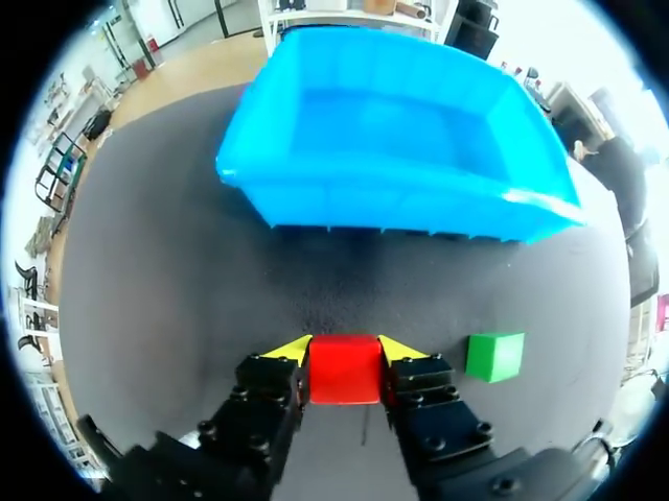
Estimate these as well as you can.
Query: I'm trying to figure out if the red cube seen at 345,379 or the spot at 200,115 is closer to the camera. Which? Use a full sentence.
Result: Of the two, the red cube seen at 345,379 and the spot at 200,115, the one nearest the camera is the red cube seen at 345,379.
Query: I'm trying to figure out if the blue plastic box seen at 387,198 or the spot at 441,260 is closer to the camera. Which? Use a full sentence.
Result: Of the two, the blue plastic box seen at 387,198 and the spot at 441,260, the one nearest the camera is the blue plastic box seen at 387,198.
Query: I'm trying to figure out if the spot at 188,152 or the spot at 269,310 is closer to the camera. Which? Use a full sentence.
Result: Of the two, the spot at 188,152 and the spot at 269,310, the one nearest the camera is the spot at 269,310.
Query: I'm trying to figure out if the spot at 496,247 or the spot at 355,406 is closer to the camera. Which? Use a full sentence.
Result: Of the two, the spot at 496,247 and the spot at 355,406, the one nearest the camera is the spot at 355,406.
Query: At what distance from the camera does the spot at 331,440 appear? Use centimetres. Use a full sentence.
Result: The range from the camera to the spot at 331,440 is 10.8 centimeters.
